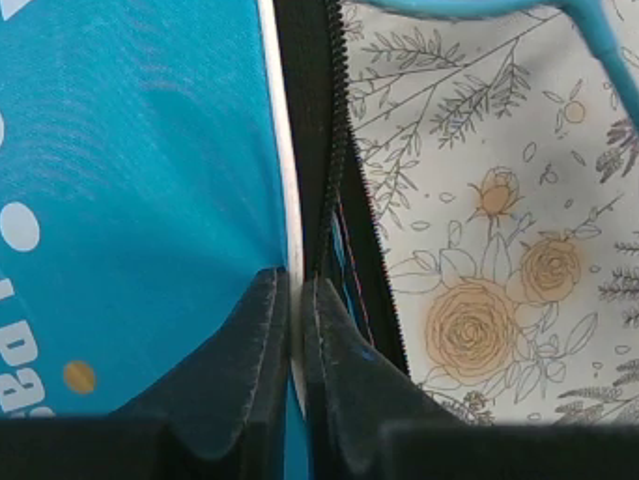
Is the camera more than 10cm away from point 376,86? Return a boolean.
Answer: True
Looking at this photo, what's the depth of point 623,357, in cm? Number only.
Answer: 31.2
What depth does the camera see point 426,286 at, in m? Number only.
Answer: 0.290
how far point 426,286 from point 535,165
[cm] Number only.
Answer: 6.6
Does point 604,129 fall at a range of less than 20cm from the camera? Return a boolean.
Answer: False
